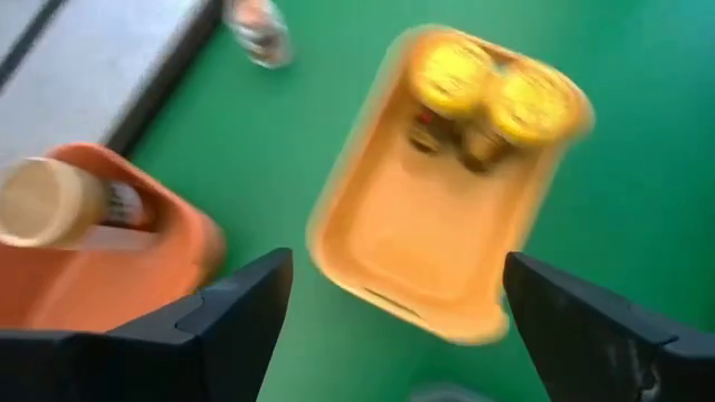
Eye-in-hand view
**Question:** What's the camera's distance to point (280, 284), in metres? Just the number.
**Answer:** 0.098

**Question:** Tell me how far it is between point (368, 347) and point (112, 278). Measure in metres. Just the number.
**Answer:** 0.237

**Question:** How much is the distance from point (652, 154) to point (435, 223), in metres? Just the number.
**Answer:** 0.210

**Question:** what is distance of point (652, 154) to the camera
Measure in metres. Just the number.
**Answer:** 0.326

